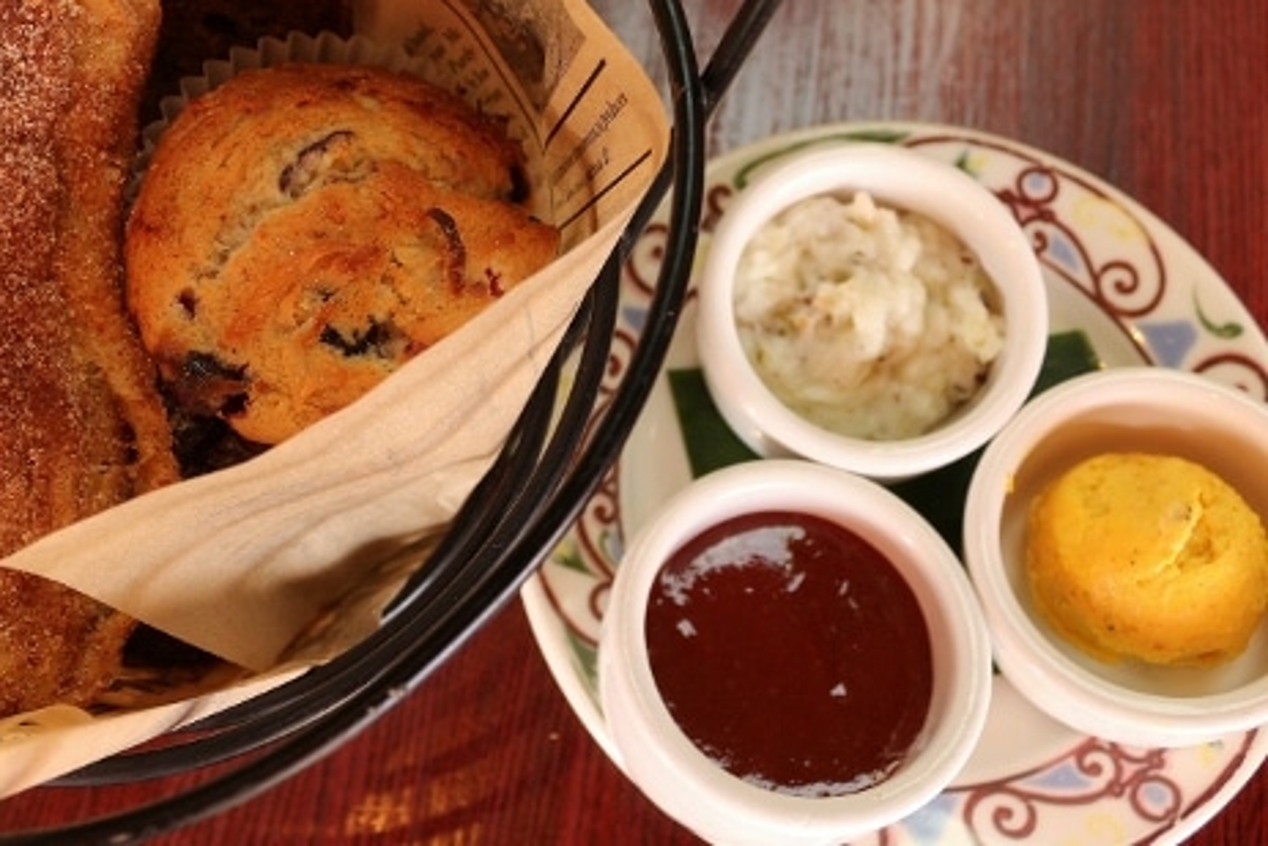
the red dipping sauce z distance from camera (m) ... 0.409
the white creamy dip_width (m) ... 0.053
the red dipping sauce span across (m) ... 0.056
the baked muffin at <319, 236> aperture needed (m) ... 0.072
